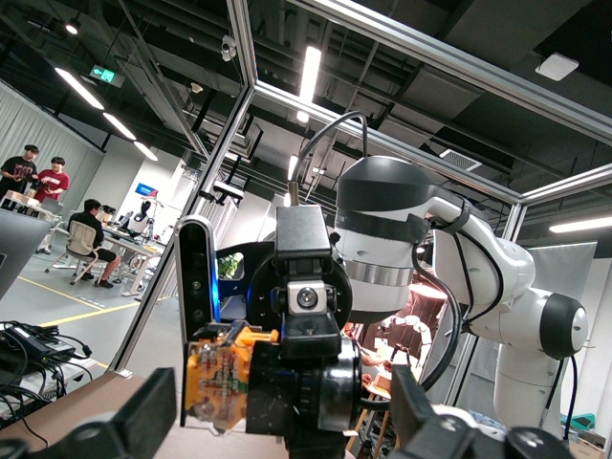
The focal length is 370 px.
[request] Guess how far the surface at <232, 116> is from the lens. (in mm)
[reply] 1279 mm.
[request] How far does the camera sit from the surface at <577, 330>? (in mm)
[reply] 525 mm.
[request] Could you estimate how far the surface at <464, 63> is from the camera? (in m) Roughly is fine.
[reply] 1.00 m.
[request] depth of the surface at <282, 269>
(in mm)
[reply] 208 mm.
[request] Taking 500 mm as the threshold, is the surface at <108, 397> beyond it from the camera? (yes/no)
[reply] Yes.
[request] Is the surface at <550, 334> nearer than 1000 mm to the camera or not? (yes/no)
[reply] Yes.
